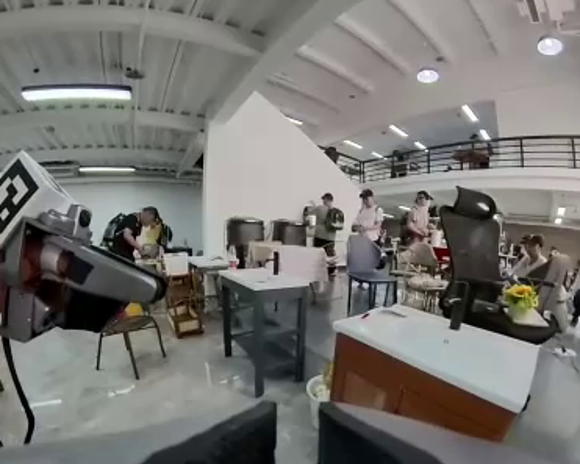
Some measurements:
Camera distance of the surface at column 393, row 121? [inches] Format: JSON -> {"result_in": 274.2}
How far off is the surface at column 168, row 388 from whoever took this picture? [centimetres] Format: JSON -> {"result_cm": 136.5}
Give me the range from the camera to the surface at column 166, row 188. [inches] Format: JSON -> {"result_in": 226.1}
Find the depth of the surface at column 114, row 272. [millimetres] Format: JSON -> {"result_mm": 171}
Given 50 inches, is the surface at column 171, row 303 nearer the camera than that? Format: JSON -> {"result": false}
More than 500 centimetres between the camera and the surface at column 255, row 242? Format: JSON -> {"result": false}
